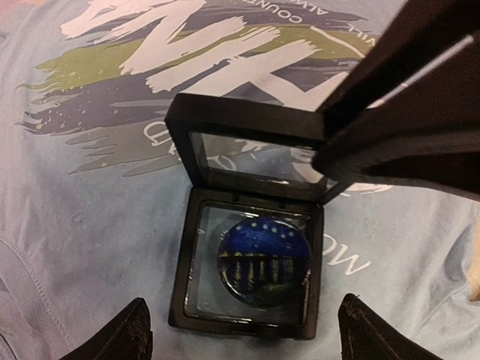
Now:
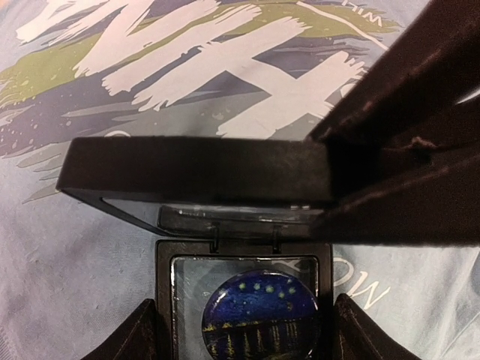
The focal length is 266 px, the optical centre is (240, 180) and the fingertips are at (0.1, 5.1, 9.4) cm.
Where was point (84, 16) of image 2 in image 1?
[126, 21]
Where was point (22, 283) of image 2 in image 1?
[62, 239]
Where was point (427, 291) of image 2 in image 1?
[403, 270]
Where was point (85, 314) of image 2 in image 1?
[119, 267]
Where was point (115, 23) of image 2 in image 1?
[155, 31]
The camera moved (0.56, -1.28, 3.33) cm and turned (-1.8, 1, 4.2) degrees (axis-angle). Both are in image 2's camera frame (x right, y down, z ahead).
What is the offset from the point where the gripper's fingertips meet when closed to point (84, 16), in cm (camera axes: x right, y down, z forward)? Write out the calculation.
Same point in image 1: (126, 21)
Lens distortion: too large to triangulate
Depth by eye ≈ 15.3 cm
Right of the camera ≈ -12.1 cm
Down from the camera ≈ -12.8 cm
Offset = (right, down, depth) − fingertips = (-12.1, -12.8, 15.3) − (0.1, 5.1, 9.4) = (-12.2, -17.9, 5.9) cm
Between the fingers? no
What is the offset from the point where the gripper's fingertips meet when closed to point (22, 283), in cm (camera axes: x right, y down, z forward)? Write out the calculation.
Same point in image 1: (62, 239)
Lens distortion: too large to triangulate
Depth by eye ≈ 9.2 cm
Right of the camera ≈ -10.7 cm
Down from the camera ≈ 5.1 cm
Offset = (right, down, depth) − fingertips = (-10.7, 5.1, 9.2) − (0.1, 5.1, 9.4) = (-10.8, 0.0, -0.2) cm
Between the fingers? no
